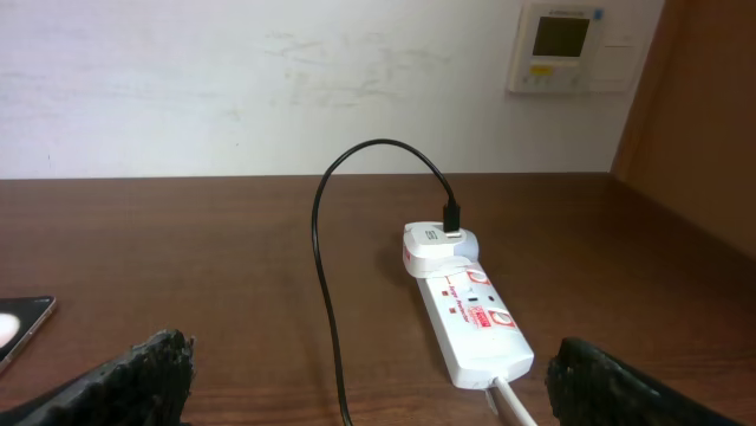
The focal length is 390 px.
> Left or right: where is the phone @ [25, 311] relative to the jaws?
left
> From the fingertips, how far forward (along the gripper axis) is the phone @ [25, 311]? I need it in mm. Number only.
186
